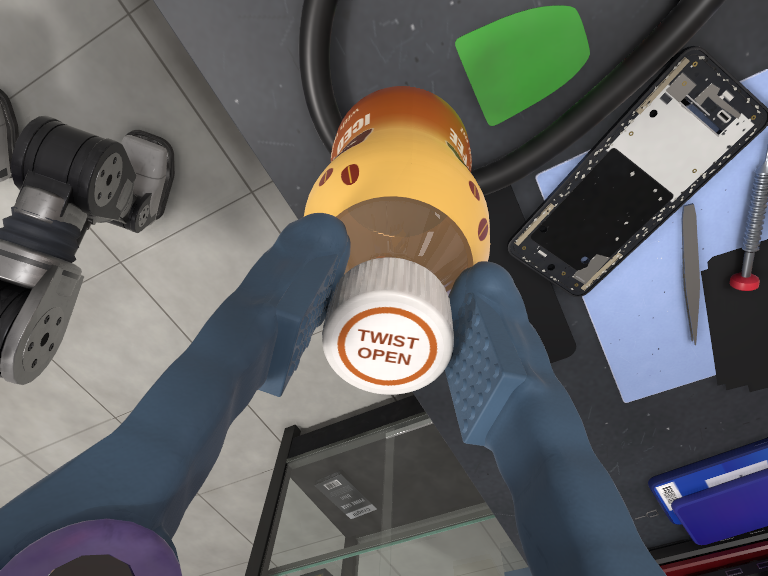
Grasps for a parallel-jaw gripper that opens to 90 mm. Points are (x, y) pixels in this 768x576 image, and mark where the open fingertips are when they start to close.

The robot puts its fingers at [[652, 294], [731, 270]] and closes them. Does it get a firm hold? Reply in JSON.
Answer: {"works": false, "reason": "blocked"}

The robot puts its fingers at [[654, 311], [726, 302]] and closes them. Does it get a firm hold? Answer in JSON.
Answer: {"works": true}

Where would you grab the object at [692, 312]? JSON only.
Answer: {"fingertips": [[667, 292], [712, 283]]}

